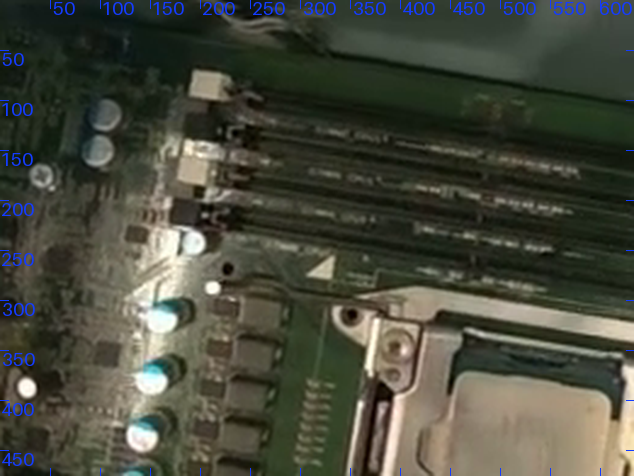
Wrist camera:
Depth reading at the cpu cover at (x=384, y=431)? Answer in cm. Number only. 24
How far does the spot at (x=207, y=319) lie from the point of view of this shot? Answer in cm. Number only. 25
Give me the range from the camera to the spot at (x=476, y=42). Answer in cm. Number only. 20
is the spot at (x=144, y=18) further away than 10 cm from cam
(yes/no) yes
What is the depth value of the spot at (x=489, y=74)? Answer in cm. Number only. 23
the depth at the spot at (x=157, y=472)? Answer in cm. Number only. 25
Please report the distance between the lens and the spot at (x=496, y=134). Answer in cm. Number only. 23
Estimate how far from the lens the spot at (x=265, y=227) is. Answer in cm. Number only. 24
